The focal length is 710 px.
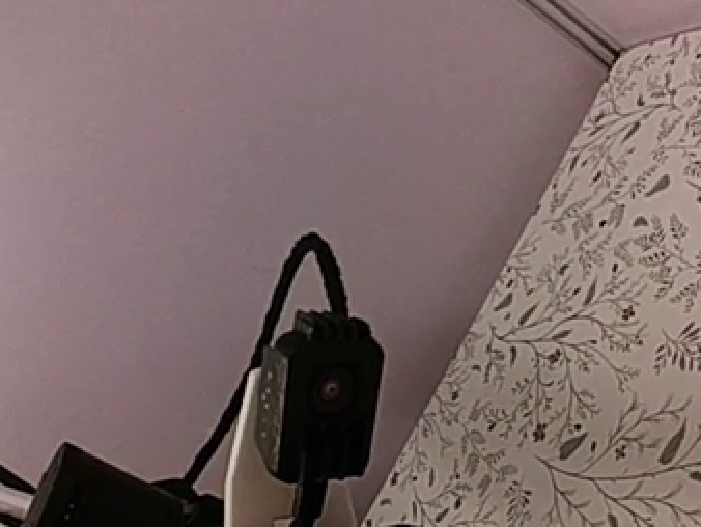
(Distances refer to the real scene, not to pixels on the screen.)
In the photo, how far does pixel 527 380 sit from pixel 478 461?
9.0 cm

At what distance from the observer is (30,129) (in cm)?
72.4

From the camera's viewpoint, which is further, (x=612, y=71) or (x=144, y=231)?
(x=612, y=71)

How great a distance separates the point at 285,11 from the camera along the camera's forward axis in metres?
0.783

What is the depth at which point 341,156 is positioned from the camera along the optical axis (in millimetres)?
807

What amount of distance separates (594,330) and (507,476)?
14.7 cm

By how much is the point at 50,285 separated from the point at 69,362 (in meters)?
0.086

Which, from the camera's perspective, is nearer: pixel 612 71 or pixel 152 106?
pixel 152 106

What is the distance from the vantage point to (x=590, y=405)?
531 millimetres

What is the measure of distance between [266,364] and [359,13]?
661 mm

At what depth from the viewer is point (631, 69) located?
0.772 meters

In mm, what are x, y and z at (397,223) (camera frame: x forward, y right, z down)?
(824, 54, -47)

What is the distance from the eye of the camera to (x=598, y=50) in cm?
85.6

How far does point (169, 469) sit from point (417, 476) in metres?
0.286

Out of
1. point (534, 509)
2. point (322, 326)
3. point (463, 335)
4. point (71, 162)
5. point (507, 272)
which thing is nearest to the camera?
point (322, 326)

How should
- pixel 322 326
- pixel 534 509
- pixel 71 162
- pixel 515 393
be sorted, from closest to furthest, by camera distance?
pixel 322 326 < pixel 534 509 < pixel 515 393 < pixel 71 162

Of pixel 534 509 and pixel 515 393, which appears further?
pixel 515 393

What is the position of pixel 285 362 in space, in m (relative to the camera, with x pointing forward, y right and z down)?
(0.218, -0.020, 0.030)

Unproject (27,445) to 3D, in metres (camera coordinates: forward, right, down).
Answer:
(0.737, -0.373, 0.198)

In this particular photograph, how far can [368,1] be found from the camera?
2.639 ft

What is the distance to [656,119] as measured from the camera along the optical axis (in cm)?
65.9

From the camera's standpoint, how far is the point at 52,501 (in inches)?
9.95

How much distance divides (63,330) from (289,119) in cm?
34.4
